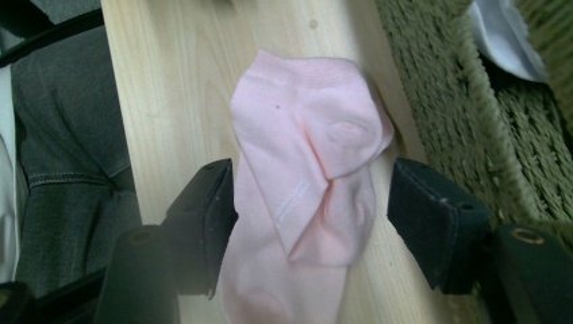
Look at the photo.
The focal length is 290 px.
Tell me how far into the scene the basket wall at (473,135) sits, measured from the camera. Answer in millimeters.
124

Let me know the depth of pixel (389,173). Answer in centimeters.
18.3

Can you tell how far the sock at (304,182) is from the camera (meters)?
0.167

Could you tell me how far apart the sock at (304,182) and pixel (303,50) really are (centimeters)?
9.3

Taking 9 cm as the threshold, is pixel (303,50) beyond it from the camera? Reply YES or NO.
YES.

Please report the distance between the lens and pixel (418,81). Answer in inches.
6.4

